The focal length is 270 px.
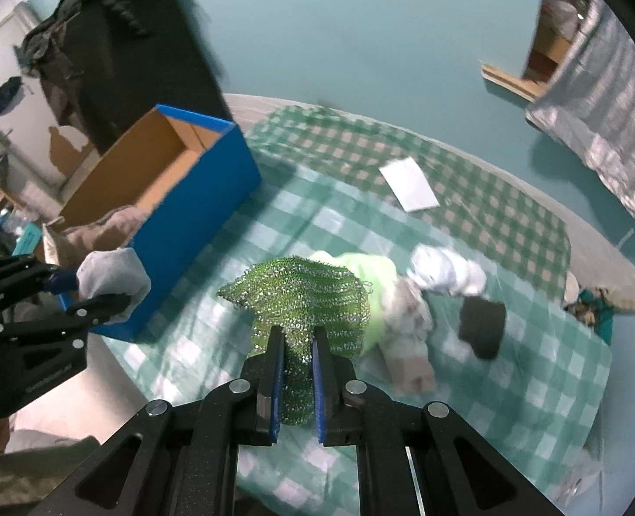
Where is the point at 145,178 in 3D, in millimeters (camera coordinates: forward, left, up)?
(406, 311, 149)

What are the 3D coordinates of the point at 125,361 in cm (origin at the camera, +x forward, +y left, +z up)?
(28.1, 26.2, -14.2)

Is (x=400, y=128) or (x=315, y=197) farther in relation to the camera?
(x=400, y=128)

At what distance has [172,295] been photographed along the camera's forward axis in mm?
317

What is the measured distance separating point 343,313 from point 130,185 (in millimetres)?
464

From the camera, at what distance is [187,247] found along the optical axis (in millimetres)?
311

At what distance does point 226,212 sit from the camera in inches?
13.61

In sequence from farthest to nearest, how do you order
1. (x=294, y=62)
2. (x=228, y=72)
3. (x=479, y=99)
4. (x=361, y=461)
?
(x=228, y=72) > (x=294, y=62) > (x=479, y=99) > (x=361, y=461)

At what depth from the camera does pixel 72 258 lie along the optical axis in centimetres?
22.0

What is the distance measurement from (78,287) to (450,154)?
90.1 cm

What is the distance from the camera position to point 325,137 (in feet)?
2.831

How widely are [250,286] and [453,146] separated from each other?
843 mm

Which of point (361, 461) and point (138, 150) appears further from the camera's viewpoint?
point (138, 150)

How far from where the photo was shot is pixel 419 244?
12.22 inches

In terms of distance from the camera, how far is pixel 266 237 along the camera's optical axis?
336 millimetres

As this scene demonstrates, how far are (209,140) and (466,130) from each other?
694 mm

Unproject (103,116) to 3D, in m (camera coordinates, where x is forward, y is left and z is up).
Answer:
(0.589, 0.695, 0.485)

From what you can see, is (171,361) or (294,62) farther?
(294,62)

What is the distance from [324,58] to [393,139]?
0.339 m

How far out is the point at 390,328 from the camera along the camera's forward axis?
9.35 inches

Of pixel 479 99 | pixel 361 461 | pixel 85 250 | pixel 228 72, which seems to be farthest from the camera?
pixel 228 72

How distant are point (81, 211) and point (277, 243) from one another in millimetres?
347

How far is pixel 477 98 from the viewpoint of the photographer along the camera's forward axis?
52.8cm
